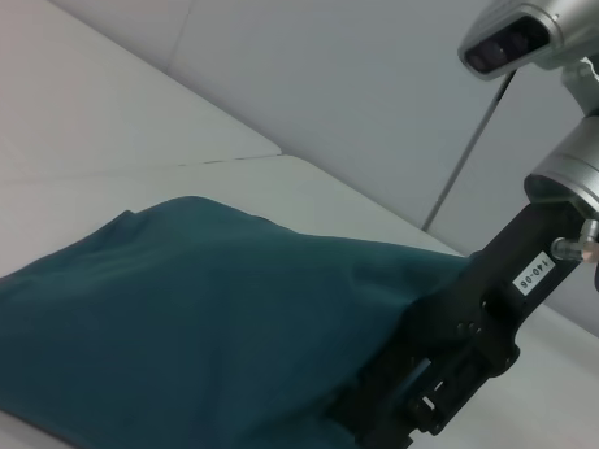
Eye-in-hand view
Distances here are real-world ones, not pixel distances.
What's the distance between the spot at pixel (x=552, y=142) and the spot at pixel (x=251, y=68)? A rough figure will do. about 36 centimeters
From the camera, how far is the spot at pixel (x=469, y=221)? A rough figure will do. about 85 centimeters
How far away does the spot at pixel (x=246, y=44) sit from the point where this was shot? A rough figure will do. about 95 centimeters
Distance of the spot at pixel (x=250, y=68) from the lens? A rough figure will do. about 95 centimeters
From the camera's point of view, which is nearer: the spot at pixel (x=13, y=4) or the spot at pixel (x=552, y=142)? the spot at pixel (x=552, y=142)
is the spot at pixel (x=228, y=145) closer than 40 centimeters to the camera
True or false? false
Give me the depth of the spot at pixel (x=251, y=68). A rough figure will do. about 95 centimeters
